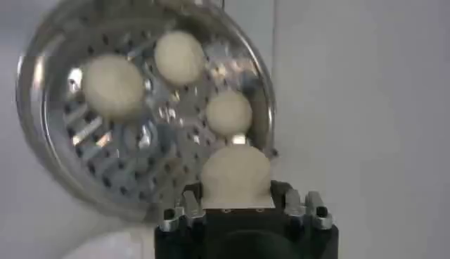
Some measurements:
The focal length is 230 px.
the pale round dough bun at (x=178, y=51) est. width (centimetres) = 7.2
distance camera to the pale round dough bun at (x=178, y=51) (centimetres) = 30.8
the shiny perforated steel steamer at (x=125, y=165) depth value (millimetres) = 296
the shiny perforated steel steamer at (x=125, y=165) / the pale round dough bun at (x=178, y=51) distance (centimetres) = 16.5
